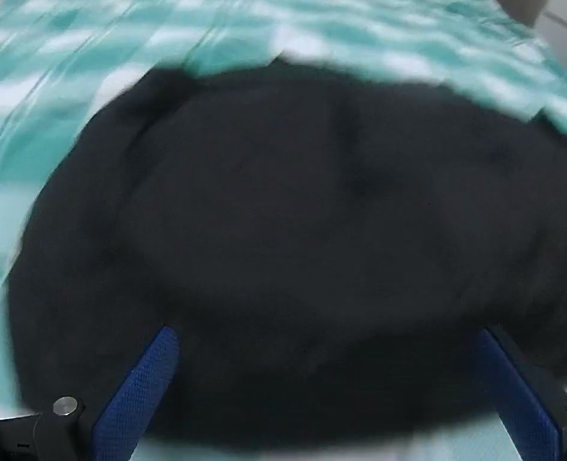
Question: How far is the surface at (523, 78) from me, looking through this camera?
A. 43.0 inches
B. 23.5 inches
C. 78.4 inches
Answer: B.

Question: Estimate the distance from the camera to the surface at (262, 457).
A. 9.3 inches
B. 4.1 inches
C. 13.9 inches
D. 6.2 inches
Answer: D.

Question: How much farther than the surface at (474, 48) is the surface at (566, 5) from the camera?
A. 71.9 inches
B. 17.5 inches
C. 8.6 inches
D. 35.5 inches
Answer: B.

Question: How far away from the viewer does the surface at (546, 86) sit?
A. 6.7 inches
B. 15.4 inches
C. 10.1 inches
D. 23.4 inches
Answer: D.

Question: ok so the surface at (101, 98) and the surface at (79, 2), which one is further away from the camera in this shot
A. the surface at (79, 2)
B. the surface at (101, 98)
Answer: A.

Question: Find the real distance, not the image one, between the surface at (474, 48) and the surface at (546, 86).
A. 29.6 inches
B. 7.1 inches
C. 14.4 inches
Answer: B.

